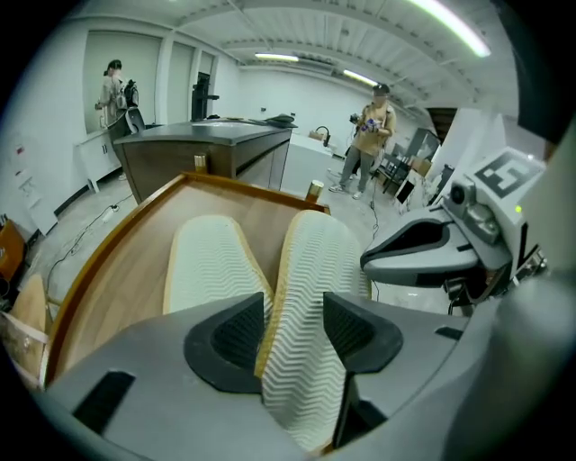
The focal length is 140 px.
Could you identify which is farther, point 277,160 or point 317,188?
point 277,160

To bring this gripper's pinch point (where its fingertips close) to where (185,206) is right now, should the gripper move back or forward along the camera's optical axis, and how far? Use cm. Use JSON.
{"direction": "forward", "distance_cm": 6.8}

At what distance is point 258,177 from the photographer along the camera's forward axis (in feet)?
1.461

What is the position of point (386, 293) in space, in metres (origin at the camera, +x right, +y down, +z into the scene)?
(0.843, 0.581, 0.992)

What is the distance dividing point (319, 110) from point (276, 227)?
5.171 meters

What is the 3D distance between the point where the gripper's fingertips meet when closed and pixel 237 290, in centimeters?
5.3

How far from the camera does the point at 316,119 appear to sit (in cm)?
376.2

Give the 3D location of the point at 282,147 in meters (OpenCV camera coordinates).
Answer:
(-0.049, -0.438, 0.668)

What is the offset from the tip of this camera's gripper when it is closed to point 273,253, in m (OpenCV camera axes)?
(-0.031, -0.022, 0.057)

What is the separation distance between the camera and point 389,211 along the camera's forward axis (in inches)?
84.88

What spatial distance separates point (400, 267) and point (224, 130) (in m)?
0.418

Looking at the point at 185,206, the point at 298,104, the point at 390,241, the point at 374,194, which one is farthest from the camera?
the point at 298,104

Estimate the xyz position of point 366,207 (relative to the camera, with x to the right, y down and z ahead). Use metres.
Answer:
(1.203, -0.334, 1.997)

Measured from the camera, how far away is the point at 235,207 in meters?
0.206

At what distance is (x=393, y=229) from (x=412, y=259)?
0.049 metres

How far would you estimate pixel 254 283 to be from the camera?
0.108 m

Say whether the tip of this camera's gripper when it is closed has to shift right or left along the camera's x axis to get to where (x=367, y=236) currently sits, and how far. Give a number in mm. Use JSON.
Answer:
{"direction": "right", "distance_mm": 887}

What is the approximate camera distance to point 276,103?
352.4 cm

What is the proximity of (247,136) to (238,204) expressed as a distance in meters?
0.168

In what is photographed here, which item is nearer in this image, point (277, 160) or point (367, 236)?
point (277, 160)

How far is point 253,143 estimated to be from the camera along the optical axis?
30.2 centimetres

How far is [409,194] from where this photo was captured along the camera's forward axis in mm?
2000

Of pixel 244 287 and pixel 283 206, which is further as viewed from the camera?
pixel 283 206

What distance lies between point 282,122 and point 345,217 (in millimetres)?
1320

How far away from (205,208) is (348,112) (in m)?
5.334

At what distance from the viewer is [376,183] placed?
324.3 centimetres

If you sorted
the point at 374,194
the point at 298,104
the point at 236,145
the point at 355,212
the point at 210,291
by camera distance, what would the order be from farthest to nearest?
the point at 298,104
the point at 374,194
the point at 355,212
the point at 236,145
the point at 210,291
